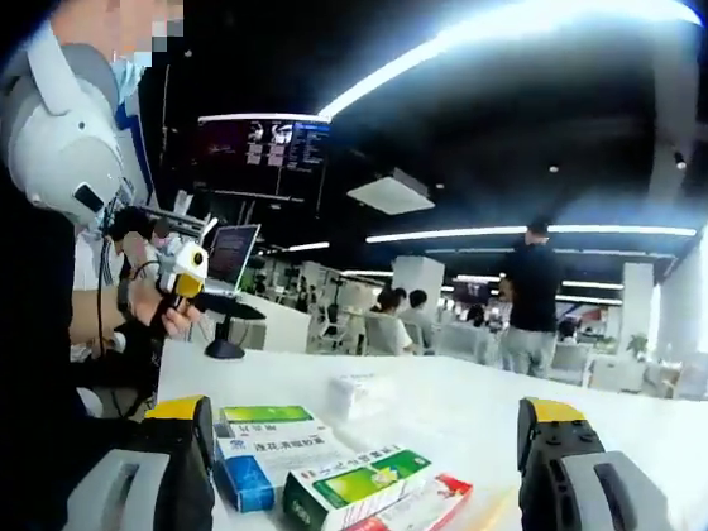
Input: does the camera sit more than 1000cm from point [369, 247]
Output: No
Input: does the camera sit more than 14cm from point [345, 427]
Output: Yes
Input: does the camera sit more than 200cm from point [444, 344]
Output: Yes
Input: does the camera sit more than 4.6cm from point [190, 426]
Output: Yes
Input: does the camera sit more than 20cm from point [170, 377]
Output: Yes
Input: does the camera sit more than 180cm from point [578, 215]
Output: Yes
